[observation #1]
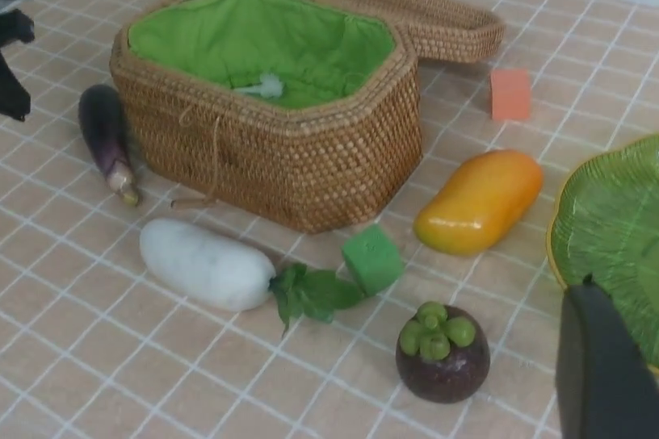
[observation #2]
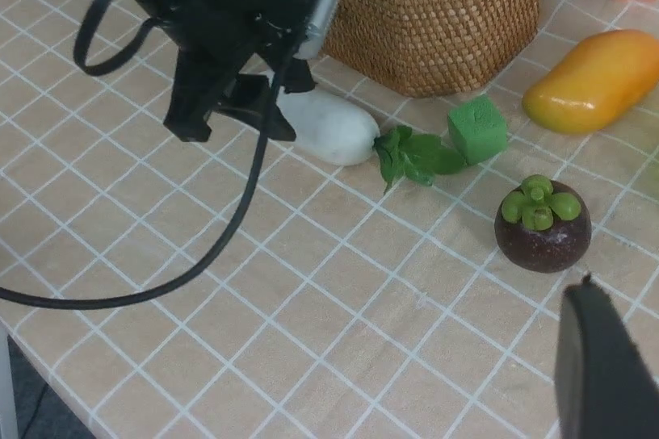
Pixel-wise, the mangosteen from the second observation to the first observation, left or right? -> Left
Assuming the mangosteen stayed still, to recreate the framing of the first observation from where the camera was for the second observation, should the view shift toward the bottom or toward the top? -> Toward the top
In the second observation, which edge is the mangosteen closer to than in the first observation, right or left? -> Right
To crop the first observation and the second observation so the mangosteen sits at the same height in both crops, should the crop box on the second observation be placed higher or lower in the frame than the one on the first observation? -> Higher
